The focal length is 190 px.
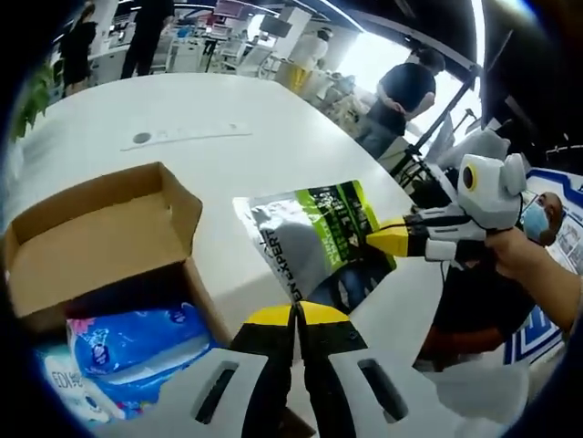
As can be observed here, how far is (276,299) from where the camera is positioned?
20.9 cm

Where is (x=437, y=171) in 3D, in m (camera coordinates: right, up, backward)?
(0.655, 0.218, -0.713)

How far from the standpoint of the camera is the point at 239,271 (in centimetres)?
21.1

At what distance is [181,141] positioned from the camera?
0.299 m

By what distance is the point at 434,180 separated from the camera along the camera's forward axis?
625mm

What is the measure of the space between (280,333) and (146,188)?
23.2cm

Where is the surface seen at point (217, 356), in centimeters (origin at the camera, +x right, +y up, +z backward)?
(-2.8, -4.8, -4.9)

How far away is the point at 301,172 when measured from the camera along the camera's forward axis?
0.391 m

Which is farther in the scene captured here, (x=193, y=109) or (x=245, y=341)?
(x=193, y=109)

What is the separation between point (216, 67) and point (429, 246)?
4180 millimetres

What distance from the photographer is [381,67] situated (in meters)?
3.283

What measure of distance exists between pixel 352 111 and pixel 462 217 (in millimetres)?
3831

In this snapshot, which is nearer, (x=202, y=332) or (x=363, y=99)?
(x=202, y=332)

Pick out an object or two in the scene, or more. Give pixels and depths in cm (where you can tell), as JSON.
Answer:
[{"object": "open cardboard shoe box", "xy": [100, 233]}, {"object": "round socket cover", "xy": [141, 138], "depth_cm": 25.9}]

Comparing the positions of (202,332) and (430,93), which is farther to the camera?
(430,93)

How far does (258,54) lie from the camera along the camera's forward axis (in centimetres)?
166.0

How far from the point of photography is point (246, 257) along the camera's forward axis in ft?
0.741

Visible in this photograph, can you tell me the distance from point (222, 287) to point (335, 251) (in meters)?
0.128
